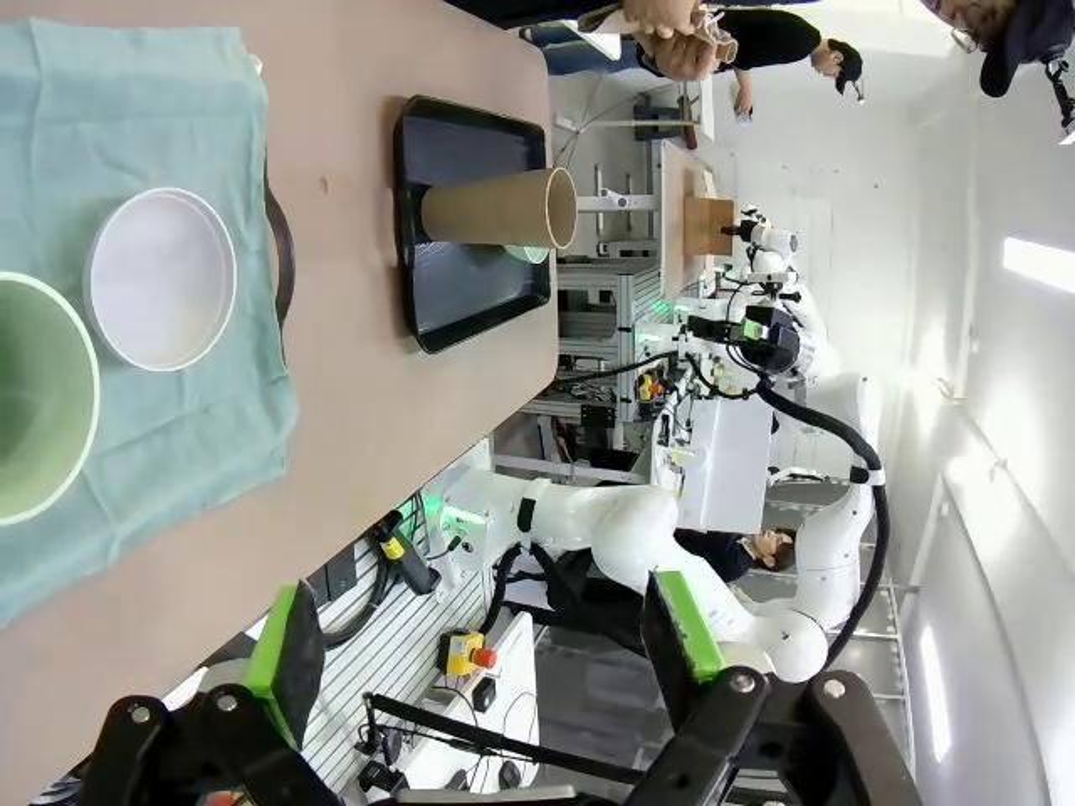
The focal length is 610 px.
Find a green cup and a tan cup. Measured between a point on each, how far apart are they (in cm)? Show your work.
Green cup: pixel (51, 376), depth: about 20.2 cm
Tan cup: pixel (528, 209), depth: about 58.6 cm
Difference in the image plane: about 27.9 cm
Depth difference = 58.6 - 20.2 = 38.4 cm
Total distance = sqrt(difference in the image plane^2 + depth difference^2) = sqrt(27.9^2 + 38.4^2) = 47.5 cm
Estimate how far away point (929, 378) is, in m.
4.301
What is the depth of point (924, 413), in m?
4.365
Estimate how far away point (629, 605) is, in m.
3.002
